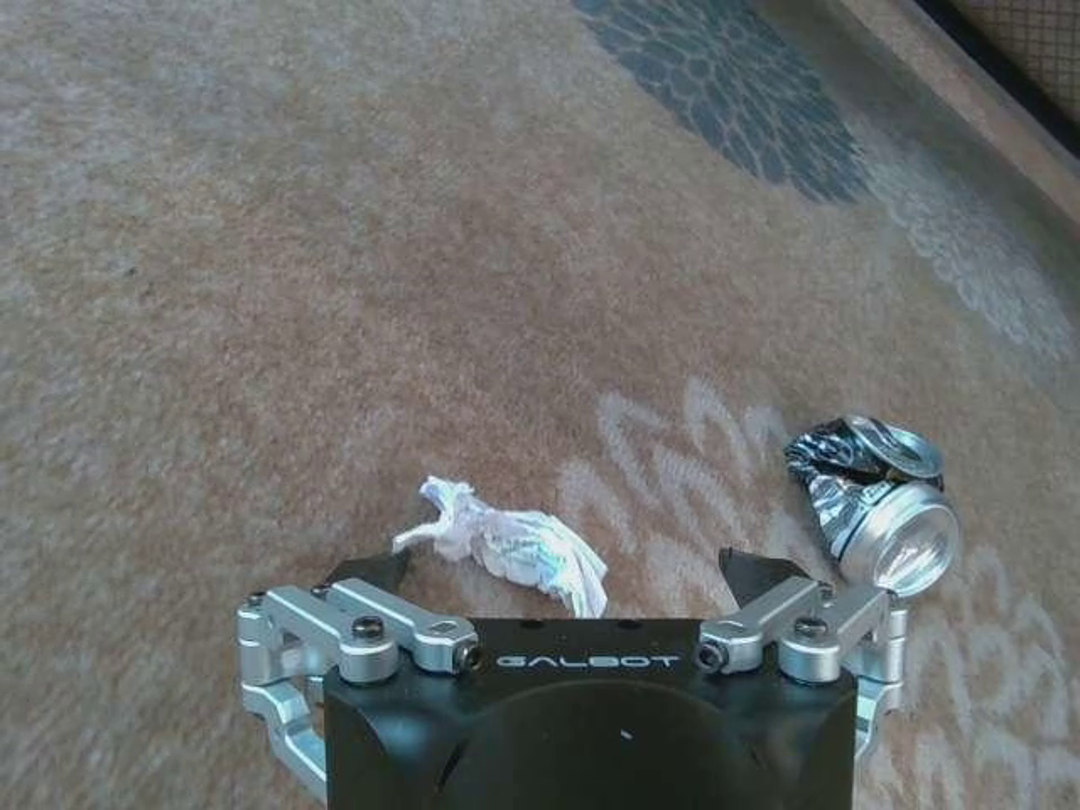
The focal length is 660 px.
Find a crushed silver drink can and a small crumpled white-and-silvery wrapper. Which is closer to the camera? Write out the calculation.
Crushed silver drink can: at (880, 498), depth ≈ 29.7 cm
Small crumpled white-and-silvery wrapper: at (507, 545), depth ≈ 22.6 cm
Depths: 22.6 < 29.7
Answer: small crumpled white-and-silvery wrapper
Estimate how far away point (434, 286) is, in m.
0.28
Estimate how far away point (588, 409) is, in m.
0.29
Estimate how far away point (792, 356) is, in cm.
40.2
